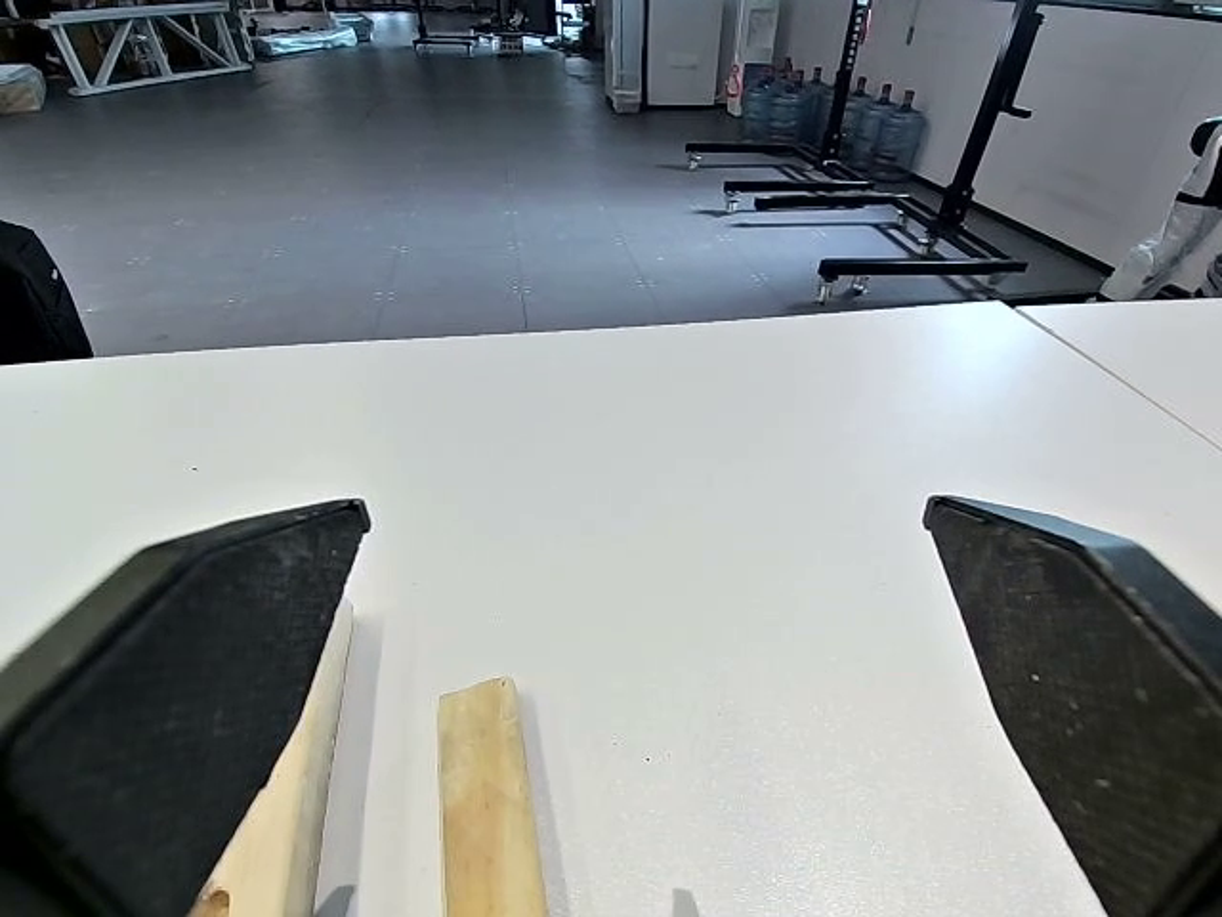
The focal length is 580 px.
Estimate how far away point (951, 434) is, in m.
0.34
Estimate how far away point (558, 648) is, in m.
0.22
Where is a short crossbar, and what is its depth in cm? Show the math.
Position in the image: (491, 803)
Edge pixels: (440, 800), (530, 796)
Span in pixels = √((530 - 440)² + (800 - 796)²) = 90 px
True span ≈ 2.7 cm
Distance from the camera = focal length × true span / span in pixels = 580 × 2.7 / 90 = 17.4 cm
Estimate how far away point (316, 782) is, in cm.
17.9
